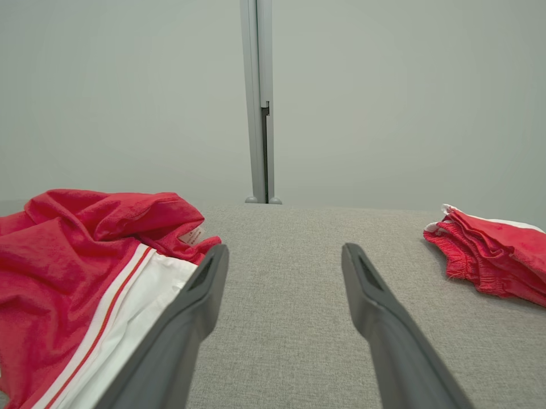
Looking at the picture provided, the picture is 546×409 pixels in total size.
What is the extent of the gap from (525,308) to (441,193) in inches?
22.41

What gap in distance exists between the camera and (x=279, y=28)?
644 mm

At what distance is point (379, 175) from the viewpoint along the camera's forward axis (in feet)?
2.506

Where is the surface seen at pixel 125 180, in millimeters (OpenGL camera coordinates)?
(-448, 71, -867)

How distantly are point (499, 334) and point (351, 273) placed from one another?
0.232 m

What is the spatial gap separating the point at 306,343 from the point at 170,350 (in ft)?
0.599

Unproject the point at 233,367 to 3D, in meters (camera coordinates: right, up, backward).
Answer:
(-0.029, -0.121, -0.208)

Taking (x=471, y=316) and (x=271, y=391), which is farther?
(x=471, y=316)

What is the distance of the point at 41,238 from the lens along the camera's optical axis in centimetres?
22.2

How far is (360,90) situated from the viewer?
679 millimetres

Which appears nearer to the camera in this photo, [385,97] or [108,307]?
[108,307]

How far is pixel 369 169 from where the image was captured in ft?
2.494

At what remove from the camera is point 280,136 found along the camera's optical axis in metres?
0.752

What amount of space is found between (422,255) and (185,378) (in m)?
0.333

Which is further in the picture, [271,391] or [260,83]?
[260,83]

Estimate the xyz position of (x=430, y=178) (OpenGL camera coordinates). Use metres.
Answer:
(0.423, 0.071, -0.748)

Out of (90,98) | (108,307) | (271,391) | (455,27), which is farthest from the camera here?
(90,98)

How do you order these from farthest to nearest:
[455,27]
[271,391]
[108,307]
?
[455,27] → [108,307] → [271,391]

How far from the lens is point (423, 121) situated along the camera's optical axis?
0.689 meters

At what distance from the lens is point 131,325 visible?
23.4 cm

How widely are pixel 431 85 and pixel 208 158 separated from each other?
0.596 meters

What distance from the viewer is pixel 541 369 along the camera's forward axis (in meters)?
0.201

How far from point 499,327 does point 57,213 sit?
15.56 inches
